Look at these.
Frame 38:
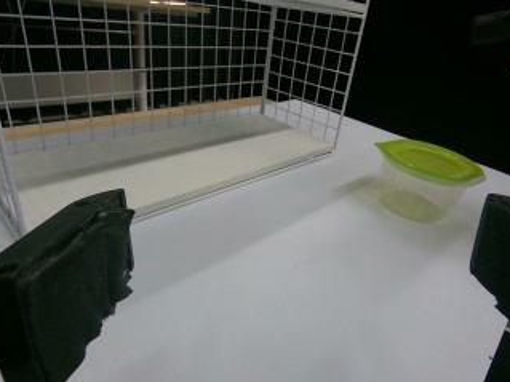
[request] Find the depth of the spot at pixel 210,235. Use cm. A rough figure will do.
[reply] 31
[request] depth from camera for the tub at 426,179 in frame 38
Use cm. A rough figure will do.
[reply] 33
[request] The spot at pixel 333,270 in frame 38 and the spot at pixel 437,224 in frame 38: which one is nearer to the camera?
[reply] spot at pixel 333,270 in frame 38
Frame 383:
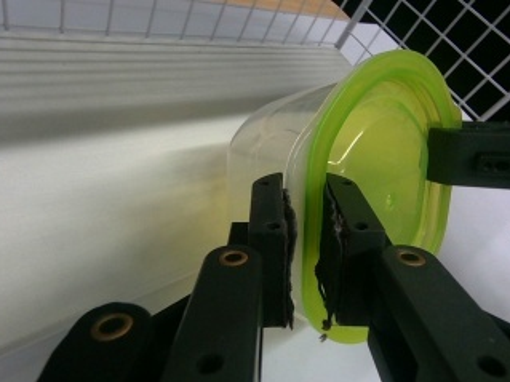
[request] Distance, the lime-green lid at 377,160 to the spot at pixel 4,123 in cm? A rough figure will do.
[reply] 16
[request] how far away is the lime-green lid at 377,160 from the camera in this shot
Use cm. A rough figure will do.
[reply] 15
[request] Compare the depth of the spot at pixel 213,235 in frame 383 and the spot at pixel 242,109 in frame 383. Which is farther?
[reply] spot at pixel 242,109 in frame 383
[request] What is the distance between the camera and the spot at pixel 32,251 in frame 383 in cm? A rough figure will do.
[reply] 13
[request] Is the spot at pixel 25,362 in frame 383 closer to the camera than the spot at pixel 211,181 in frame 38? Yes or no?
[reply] yes
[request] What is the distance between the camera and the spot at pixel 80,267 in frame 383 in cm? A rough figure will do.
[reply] 13
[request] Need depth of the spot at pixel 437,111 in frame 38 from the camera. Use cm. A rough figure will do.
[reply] 74
